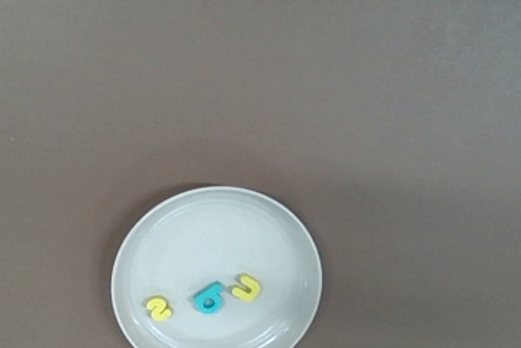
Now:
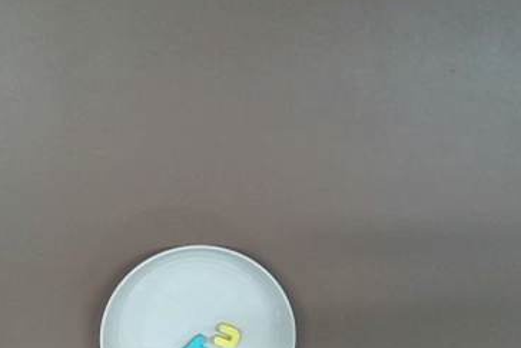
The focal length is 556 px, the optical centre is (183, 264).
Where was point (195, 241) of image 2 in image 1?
[233, 182]
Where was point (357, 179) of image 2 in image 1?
[418, 144]
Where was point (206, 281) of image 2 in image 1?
[236, 227]
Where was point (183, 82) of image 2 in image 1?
out of view
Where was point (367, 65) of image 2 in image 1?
[460, 18]
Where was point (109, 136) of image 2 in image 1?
[160, 46]
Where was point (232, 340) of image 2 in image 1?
[251, 293]
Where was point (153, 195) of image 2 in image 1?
[197, 123]
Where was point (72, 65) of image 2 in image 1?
out of view
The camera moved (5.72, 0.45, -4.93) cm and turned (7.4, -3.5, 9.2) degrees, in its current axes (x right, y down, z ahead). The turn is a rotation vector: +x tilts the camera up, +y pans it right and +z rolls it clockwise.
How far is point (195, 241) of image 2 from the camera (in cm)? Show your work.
Same point in image 1: (233, 182)
Lens distortion: small
With the camera's turn undone = (233, 182) rotated by (-7.4, 3.5, -9.2) degrees = (259, 244)
Disparity in x = 259 − 195 = 64 px
Pixels from centre = 259 − 183 = 76 px
Depth = (focal length × move right − pixels from centre × move ahead) / disparity = (556 × 5.72 − 76 × (-4.93)) / 64 = (3180.32 − (-374.68)) / 64 = 3555 / 64 = 55.5 cm
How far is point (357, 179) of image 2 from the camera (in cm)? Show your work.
Same point in image 1: (418, 144)
Lens distortion: small
With the camera's turn undone = (418, 144) rotated by (-7.4, 3.5, -9.2) degrees = (436, 176)
Disparity in x = 436 − 357 = 79 px
Pixels from centre = 436 − 183 = 253 px
Depth = (focal length × move right − pixels from centre × move ahead) / disparity = (556 × 5.72 − 253 × (-4.93)) / 79 = (3180.32 − (-1247.29)) / 79 = 4427.61 / 79 = 56.0 cm
